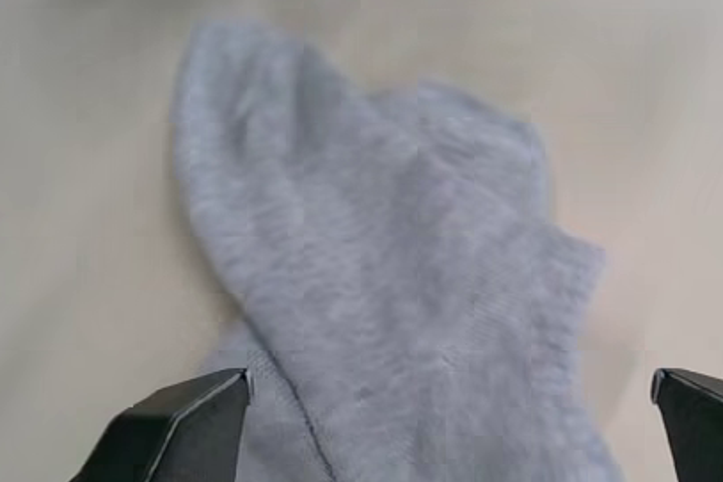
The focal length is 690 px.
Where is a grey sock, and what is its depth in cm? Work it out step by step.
Position in the image: (414, 305)
Endpoints: (264, 342), (507, 205)
Apparent size = sqrt((507 - 264)^2 + (342 - 205)^2) = 279 px
Real size ≈ 7.6 cm
Distance from the camera = focal length * real size / apparent size = 690 * 7.6 / 279 = 18.8 cm
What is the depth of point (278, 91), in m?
0.231
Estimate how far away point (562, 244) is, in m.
0.187
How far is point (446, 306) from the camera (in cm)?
17.5
